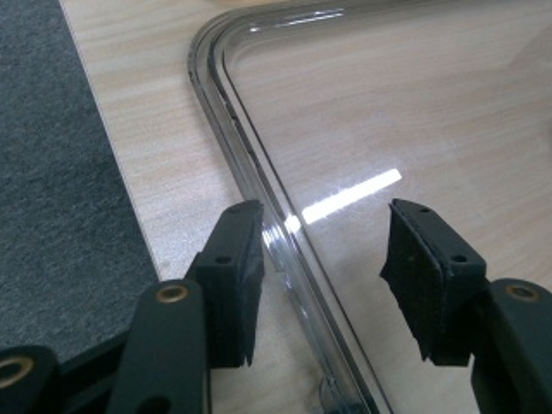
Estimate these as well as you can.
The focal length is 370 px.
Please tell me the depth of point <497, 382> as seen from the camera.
6.0 centimetres.
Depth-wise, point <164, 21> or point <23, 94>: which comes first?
Point <164, 21>.
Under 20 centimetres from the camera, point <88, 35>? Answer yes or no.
Yes.
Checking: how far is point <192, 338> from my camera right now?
5.7 centimetres.
